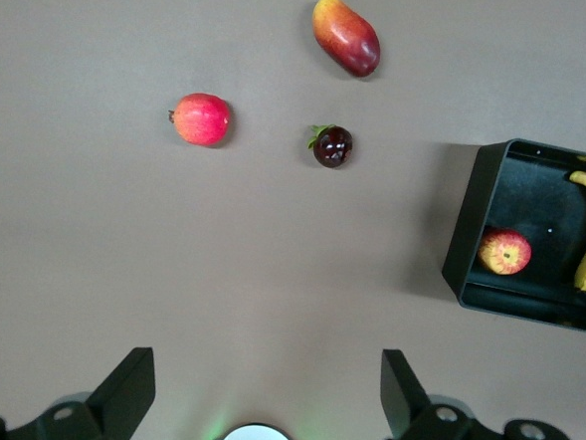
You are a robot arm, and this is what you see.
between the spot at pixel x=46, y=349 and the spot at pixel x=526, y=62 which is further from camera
the spot at pixel x=46, y=349

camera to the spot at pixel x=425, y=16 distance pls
~0.564 metres

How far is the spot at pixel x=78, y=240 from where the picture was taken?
~0.652 metres

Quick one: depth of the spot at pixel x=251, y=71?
~0.587 metres

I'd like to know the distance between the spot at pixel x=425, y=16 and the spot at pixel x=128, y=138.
~0.489 metres

